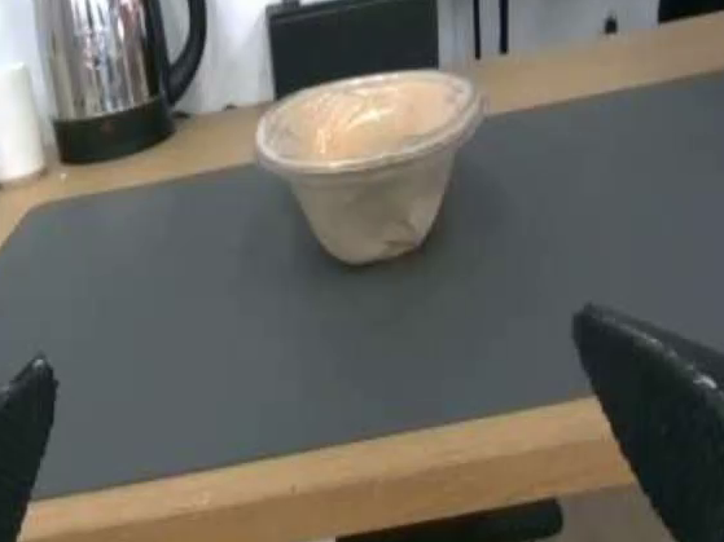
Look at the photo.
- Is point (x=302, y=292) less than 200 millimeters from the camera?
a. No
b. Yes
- a.
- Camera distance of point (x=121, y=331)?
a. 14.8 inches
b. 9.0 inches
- a.
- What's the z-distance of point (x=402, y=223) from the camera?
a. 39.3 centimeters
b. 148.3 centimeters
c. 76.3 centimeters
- a.
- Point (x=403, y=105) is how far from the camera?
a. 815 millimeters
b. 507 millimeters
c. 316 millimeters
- b.
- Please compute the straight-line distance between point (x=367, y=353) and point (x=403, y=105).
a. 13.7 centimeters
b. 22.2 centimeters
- b.
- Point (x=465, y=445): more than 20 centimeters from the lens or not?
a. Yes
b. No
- a.
